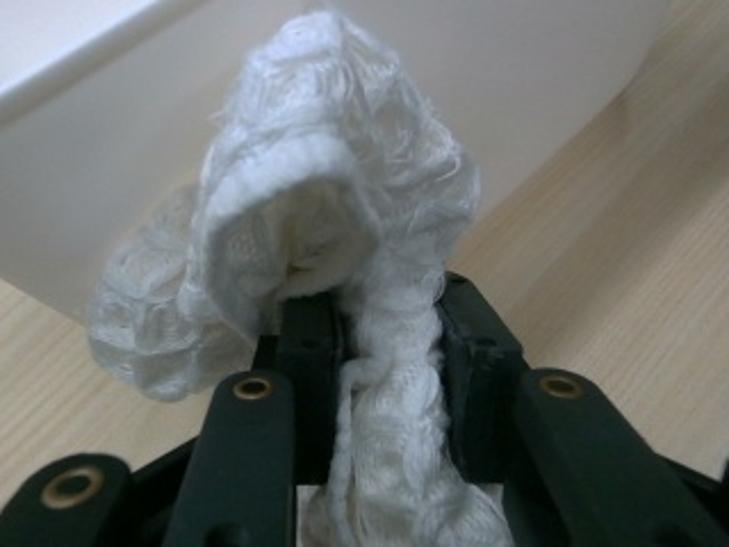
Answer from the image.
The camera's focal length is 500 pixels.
(1) Is the spot at pixel 192,322 or is the spot at pixel 267,441 the farther one from the camera? Answer in JSON.
Solution: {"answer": "spot at pixel 192,322"}
(2) Give me the range from the camera to the white knitted cloth @ 333,229. Measure in cm. Round it. Answer in JSON.
Solution: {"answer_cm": 8}
(3) Give me the range from the camera to the spot at pixel 370,495. Measure in cm. Round it. Answer in JSON.
Solution: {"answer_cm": 7}
(4) Tell me the distance from the camera to the spot at pixel 53,450. Measure in cm. Round it. Answer in JSON.
Solution: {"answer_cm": 19}
(5) From the viewpoint of this shot, is the spot at pixel 629,178 under 10 centimetres away? Answer in JSON.
Solution: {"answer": false}
